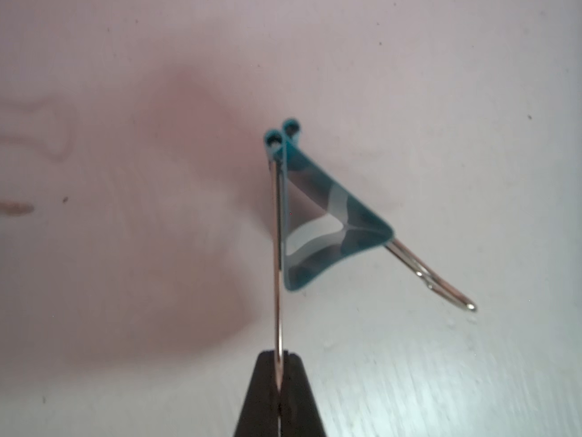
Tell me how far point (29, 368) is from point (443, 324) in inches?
6.31

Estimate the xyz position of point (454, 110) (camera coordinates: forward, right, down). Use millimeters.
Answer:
(126, 68, -42)

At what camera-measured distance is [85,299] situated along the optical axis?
0.109 meters

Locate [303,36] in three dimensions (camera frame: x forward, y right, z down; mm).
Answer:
(115, 5, -67)

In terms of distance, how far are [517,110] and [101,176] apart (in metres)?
0.171

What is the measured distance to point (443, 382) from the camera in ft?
0.430

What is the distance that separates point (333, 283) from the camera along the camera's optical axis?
122 mm

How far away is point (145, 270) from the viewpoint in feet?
0.366

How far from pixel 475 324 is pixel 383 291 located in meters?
0.043

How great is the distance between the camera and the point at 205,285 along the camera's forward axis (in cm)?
11.5

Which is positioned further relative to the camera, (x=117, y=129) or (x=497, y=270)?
(x=497, y=270)

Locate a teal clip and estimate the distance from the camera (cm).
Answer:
(330,226), 12.0 cm

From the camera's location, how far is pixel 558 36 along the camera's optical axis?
131 millimetres

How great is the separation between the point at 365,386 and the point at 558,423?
0.089m

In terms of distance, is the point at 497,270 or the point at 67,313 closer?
the point at 67,313

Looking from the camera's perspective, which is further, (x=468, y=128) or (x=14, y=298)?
(x=468, y=128)

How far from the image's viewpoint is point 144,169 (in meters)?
0.110

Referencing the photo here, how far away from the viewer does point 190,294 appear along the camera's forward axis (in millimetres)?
115
